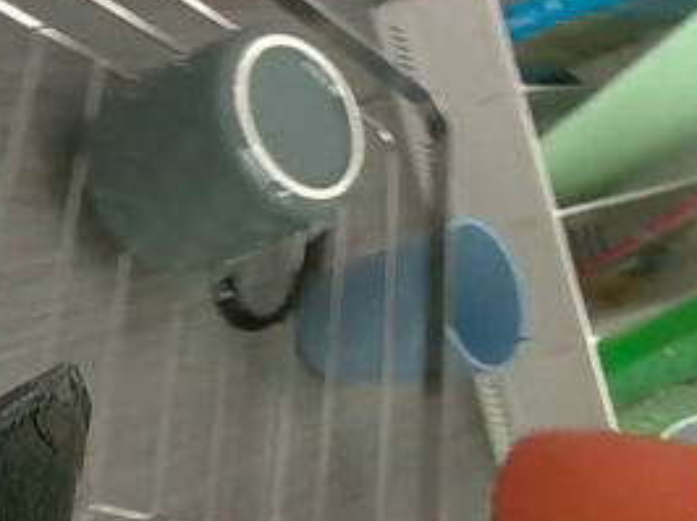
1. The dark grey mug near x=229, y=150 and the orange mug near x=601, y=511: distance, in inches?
8.5
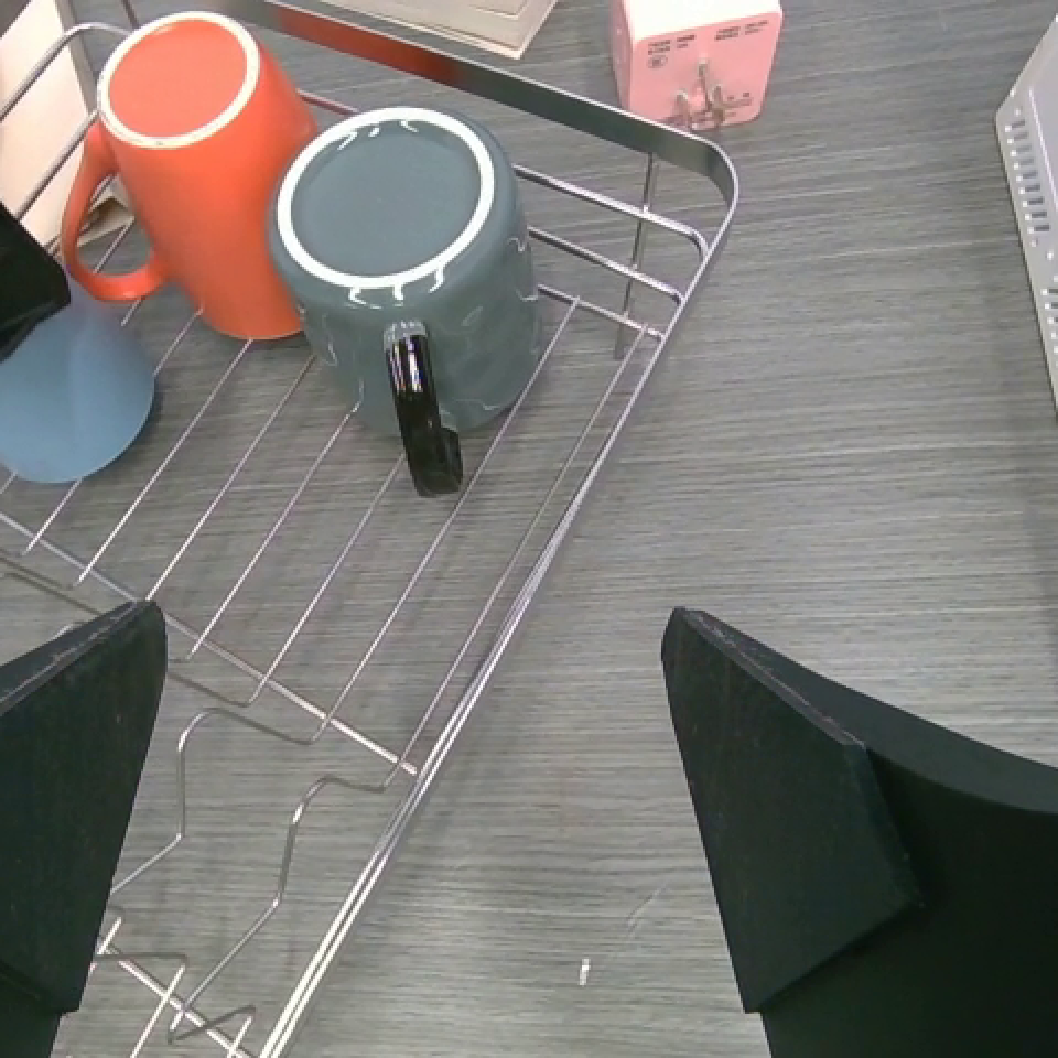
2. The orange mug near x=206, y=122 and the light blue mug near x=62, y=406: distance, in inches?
4.6
